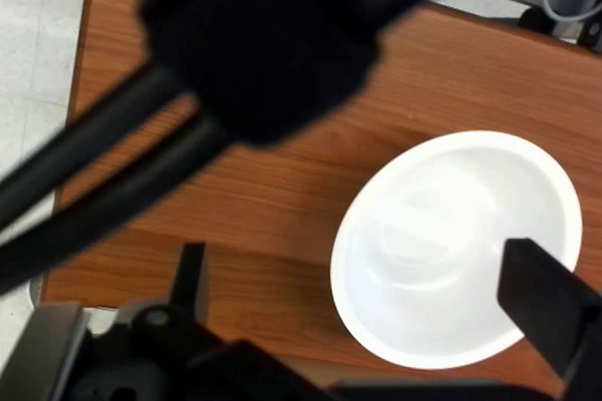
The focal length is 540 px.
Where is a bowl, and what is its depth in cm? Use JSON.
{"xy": [473, 190], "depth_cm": 47.3}
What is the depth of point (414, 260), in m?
0.497
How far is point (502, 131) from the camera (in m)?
0.486
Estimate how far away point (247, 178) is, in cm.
47.7
